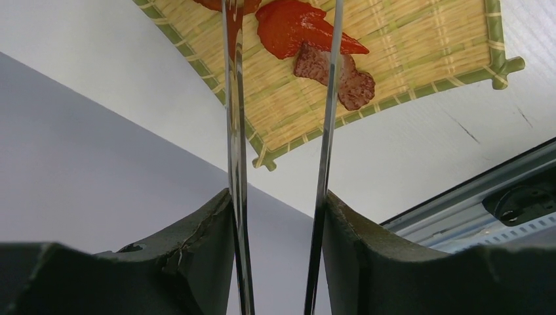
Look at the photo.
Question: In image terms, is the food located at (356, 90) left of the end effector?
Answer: no

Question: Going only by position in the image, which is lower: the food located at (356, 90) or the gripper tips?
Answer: the gripper tips

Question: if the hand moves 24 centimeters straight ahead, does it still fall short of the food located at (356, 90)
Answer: no

